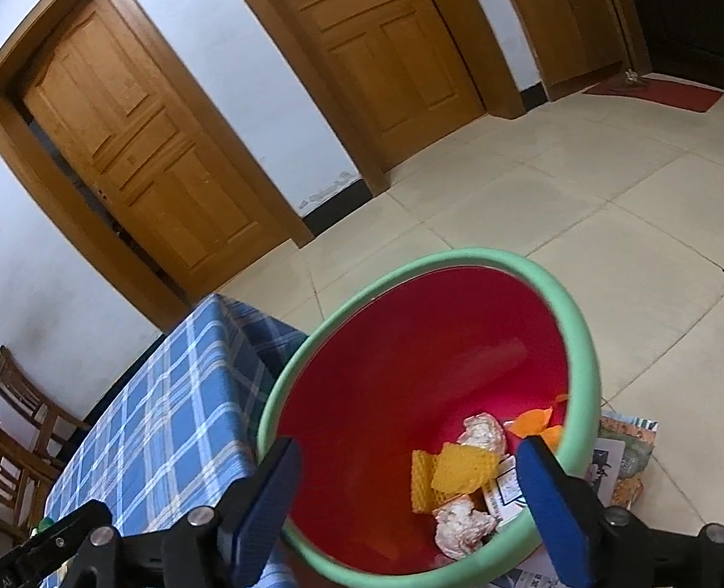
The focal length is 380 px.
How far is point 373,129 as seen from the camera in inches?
73.26

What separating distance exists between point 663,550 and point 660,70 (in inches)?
107.11

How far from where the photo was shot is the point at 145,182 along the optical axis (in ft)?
5.66

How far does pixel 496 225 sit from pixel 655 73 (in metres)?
1.84

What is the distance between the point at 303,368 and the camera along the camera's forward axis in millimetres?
312

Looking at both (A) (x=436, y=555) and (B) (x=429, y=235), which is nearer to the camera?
(A) (x=436, y=555)

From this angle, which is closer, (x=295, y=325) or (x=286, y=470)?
(x=286, y=470)

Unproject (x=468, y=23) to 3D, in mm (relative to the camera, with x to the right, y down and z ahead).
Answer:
(481, -1422, 1514)

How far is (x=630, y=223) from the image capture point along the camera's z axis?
0.87m

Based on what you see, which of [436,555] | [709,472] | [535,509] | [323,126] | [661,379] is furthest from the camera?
[323,126]

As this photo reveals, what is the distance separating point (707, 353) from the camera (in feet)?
1.70

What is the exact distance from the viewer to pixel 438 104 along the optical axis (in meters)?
1.89

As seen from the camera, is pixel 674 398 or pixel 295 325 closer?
pixel 674 398

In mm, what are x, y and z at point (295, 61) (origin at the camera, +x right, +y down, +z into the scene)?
(-318, -1028, 1411)

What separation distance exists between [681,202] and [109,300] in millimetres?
2475

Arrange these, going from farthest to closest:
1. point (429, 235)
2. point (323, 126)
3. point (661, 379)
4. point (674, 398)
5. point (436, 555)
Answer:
point (323, 126) > point (429, 235) > point (661, 379) > point (674, 398) > point (436, 555)

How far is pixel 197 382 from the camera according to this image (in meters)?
0.34

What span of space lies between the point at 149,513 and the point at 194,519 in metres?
0.26

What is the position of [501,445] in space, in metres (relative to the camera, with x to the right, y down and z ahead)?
(0.149, 0.162, 0.361)

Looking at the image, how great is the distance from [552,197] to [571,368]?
1.17 metres

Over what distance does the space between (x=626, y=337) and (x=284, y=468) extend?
2.689ft

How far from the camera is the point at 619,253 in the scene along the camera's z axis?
82.9 cm

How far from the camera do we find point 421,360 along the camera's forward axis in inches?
14.23
